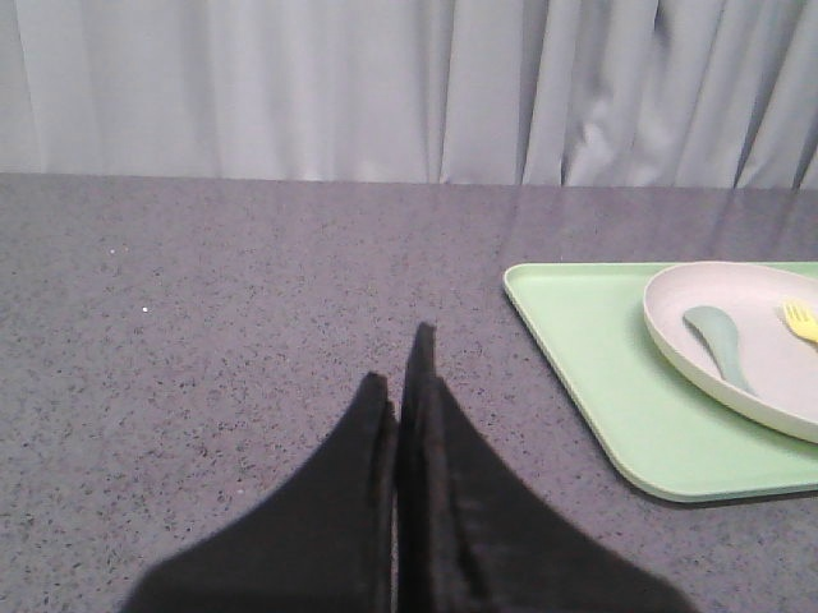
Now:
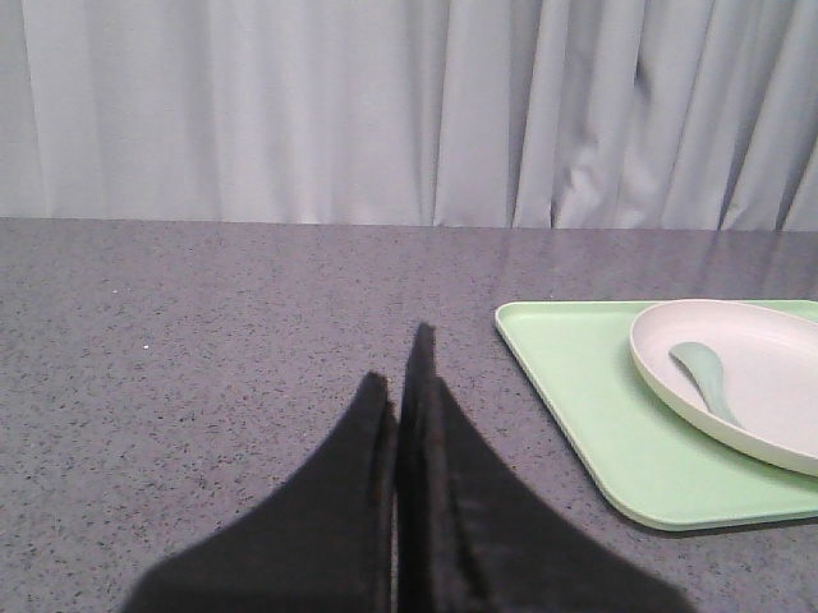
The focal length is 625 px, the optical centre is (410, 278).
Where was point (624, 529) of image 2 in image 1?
[634, 499]
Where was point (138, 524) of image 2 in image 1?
[138, 493]
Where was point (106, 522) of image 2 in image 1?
[105, 491]
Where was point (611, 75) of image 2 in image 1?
[629, 24]
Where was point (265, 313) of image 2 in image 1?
[267, 274]
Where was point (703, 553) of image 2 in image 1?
[715, 525]
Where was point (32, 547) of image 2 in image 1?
[30, 516]
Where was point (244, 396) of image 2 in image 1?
[246, 361]
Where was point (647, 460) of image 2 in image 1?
[658, 428]
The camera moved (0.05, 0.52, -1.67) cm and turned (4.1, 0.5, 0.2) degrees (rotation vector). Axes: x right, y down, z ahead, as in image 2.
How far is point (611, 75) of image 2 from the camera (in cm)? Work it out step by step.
In image 1: (629, 24)
Lens distortion: small
Corrected for the turn = (629, 24) rotated by (-4.1, -0.5, -0.2) degrees = (617, 75)
Parallax in x = 617 − 611 = 6 px, too small to triangulate
Depth ≈ 76.0 cm
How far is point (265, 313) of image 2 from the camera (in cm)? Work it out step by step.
In image 1: (267, 274)
Lens distortion: small
Corrected for the turn = (267, 274) rotated by (-4.1, -0.5, -0.2) degrees = (261, 319)
Parallax in y = 319 − 313 = 6 px, too small to triangulate
Depth ≈ 55.2 cm
